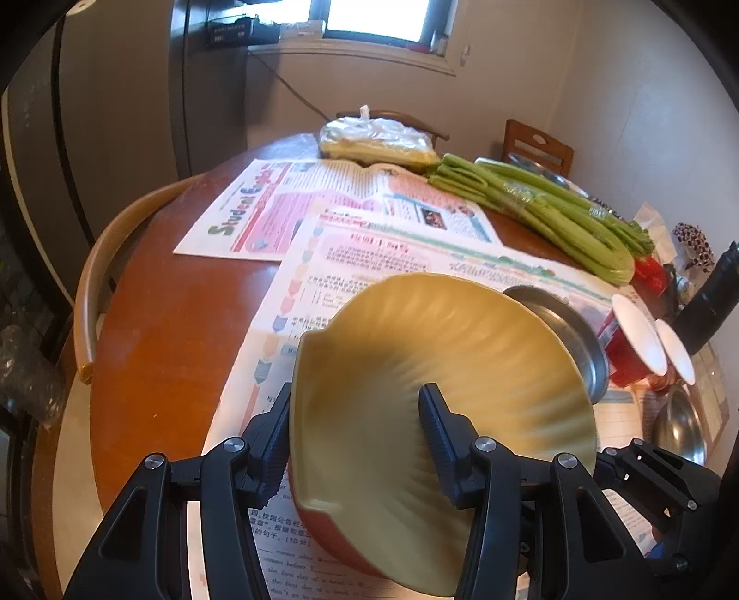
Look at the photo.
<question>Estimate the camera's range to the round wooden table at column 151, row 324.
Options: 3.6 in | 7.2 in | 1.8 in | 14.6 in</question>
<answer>7.2 in</answer>
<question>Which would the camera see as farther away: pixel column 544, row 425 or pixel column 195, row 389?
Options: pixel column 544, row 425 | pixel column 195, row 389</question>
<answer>pixel column 195, row 389</answer>
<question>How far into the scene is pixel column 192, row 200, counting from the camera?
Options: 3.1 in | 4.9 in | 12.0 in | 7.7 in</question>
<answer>12.0 in</answer>
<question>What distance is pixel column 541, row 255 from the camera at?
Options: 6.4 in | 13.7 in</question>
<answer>13.7 in</answer>
